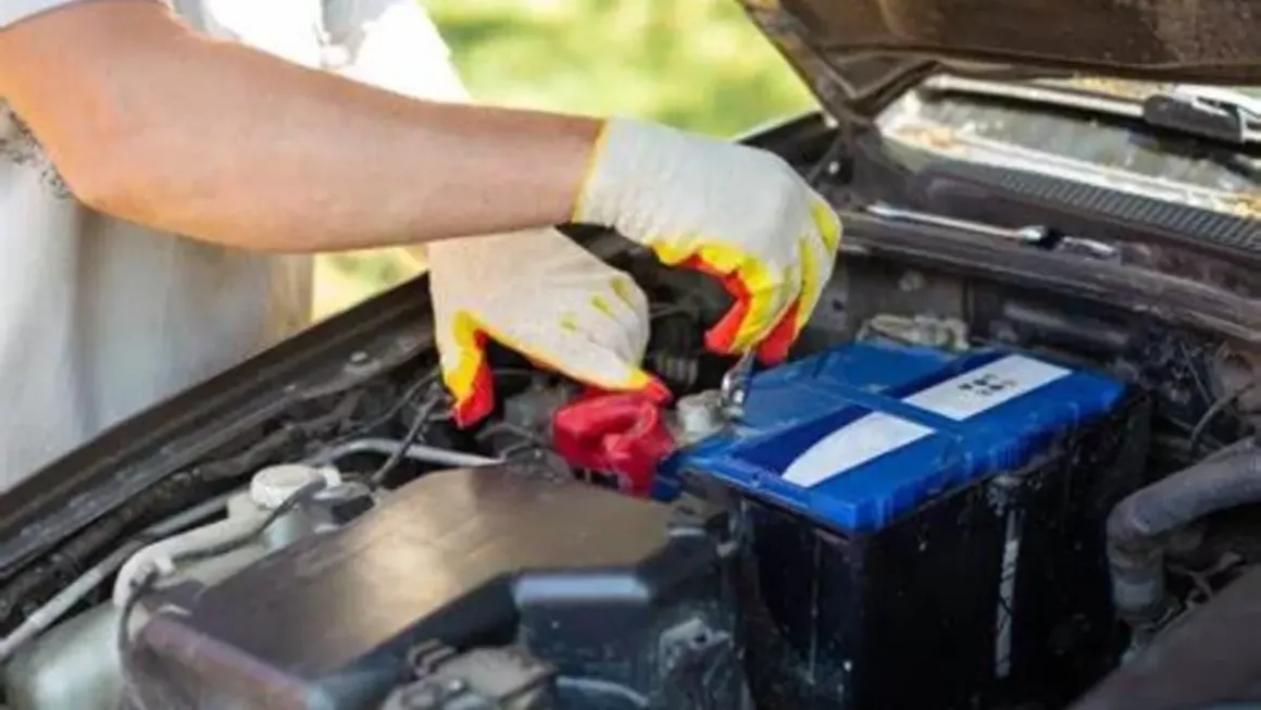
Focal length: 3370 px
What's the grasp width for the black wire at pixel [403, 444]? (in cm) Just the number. 0.6
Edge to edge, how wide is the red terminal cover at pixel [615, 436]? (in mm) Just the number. 45
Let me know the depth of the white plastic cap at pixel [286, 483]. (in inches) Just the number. 70.9
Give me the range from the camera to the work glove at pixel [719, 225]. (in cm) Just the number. 181.6
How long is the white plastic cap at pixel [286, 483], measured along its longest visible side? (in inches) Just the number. 1.9
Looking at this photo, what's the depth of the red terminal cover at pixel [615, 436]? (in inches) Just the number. 72.1
